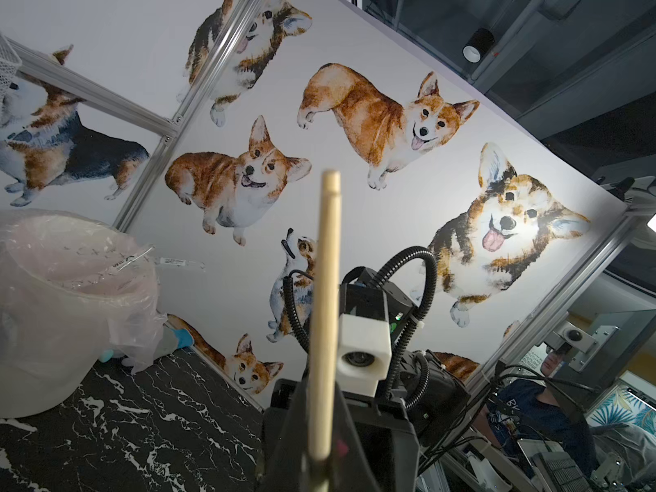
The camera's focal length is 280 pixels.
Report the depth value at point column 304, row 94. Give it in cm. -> 73
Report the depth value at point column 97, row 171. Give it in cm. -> 66
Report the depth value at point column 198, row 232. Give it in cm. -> 80
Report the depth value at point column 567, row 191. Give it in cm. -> 66
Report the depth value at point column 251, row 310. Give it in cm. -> 79
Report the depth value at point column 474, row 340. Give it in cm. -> 71
